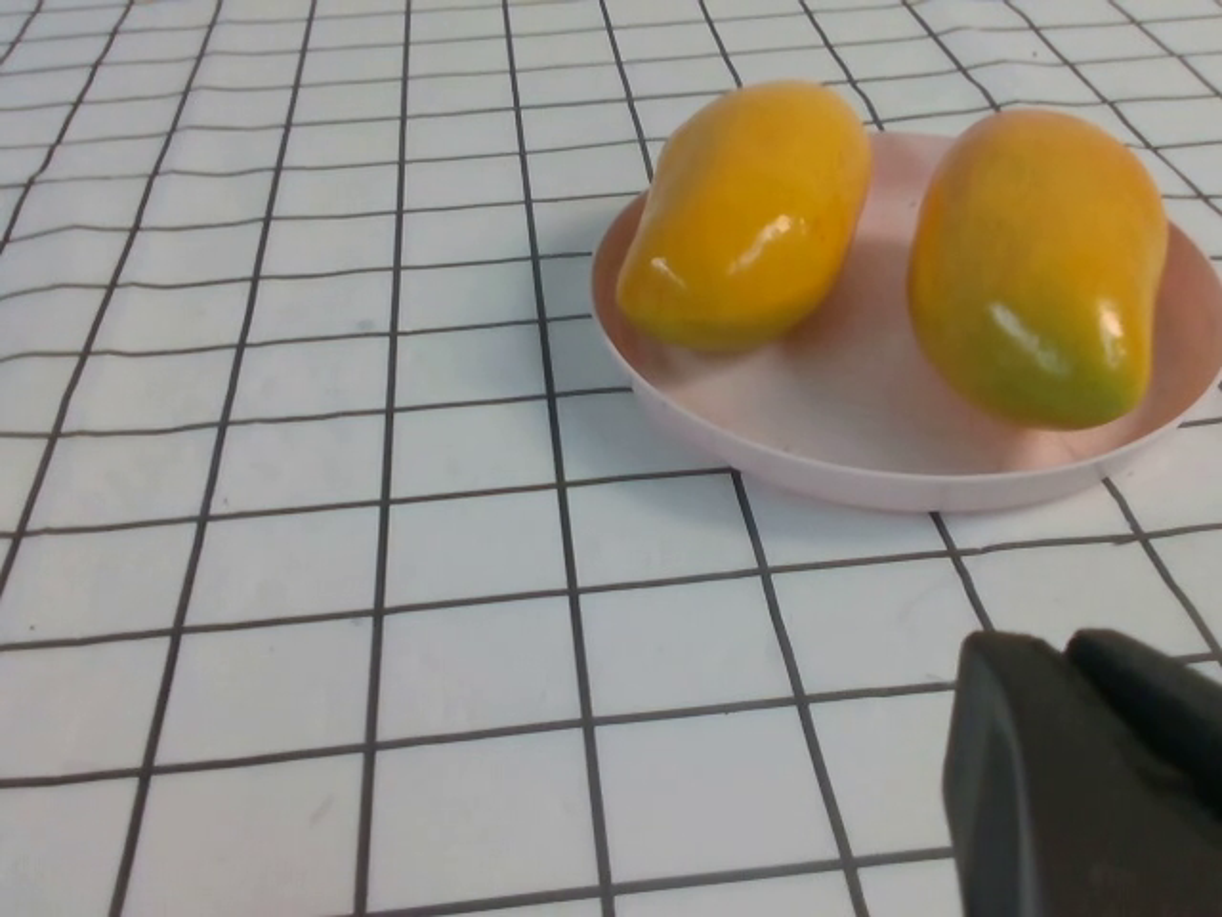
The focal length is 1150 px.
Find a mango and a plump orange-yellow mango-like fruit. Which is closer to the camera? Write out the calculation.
Mango: at (1037, 256), depth ≈ 28.5 cm
Plump orange-yellow mango-like fruit: at (757, 191), depth ≈ 32.1 cm
Compare the depths: 28.5 < 32.1
Closer: mango
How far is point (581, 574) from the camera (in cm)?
29.1
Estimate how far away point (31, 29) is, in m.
0.585
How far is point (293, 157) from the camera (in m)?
0.467
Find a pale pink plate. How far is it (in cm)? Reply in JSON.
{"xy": [837, 411], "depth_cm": 33.1}
